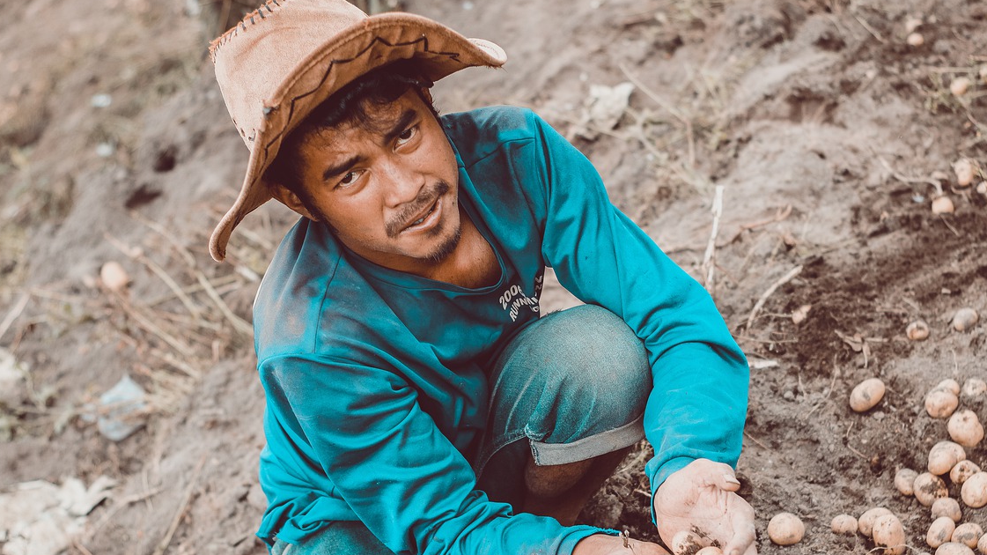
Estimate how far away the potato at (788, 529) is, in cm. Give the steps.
Opposite edges: (767, 529), (805, 529)
True size ≈ 9.3 cm
Size in pixels = 805 - 767 = 38 px
Focal length ≈ 910 px
Depth = focal length * true size / size in pixels = 910 * 9.3 / 38 = 222.7 cm
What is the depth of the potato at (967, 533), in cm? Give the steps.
Opposite edges: (954, 529), (980, 537)
True size ≈ 6.3 cm
Size in pixels = sqrt((980 - 954)^2 + (537 - 529)^2) = 27 px
Depth = focal length * true size / size in pixels = 910 * 6.3 / 27 = 212.3 cm
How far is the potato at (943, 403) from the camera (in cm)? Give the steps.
Opposite edges: (924, 403), (958, 403)
True size ≈ 9.0 cm
Size in pixels = 958 - 924 = 34 px
Depth = focal length * true size / size in pixels = 910 * 9.0 / 34 = 240.9 cm
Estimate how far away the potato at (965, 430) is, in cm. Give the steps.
Opposite edges: (965, 409), (965, 447)
True size ≈ 9.6 cm
Size in pixels = 447 - 409 = 38 px
Depth = focal length * true size / size in pixels = 910 * 9.6 / 38 = 229.9 cm
